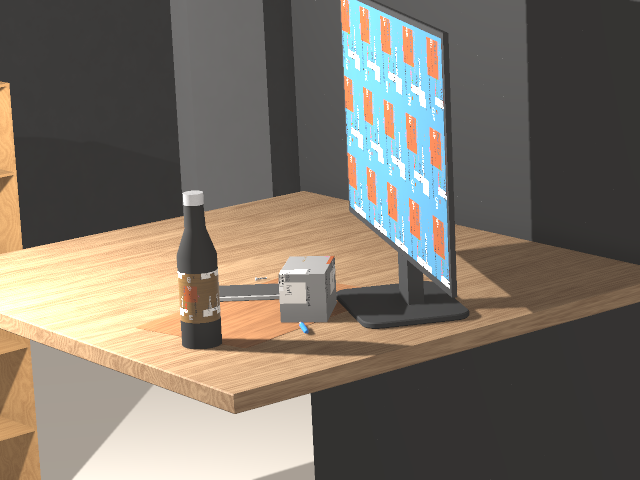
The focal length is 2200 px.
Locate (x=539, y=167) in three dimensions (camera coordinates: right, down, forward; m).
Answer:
(0.377, -0.125, 3.779)

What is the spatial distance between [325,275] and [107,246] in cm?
70.1

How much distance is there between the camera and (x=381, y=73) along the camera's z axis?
3397 millimetres

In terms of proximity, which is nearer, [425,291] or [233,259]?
[425,291]

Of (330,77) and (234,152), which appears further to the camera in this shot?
(234,152)

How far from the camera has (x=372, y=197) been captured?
3534mm

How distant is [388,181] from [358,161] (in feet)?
0.633

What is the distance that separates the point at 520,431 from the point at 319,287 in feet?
2.416

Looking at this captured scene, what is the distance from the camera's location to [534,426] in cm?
391.0

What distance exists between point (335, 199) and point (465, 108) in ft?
1.422

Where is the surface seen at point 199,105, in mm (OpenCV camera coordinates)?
(-291, -325, 5317)

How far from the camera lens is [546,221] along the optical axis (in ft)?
12.432

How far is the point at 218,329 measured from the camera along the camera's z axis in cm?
326.9

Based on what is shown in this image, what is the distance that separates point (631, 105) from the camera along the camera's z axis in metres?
3.578

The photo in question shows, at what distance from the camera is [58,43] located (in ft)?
20.714

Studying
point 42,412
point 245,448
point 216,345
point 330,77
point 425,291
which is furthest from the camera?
point 42,412

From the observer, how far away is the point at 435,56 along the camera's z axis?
121.48 inches
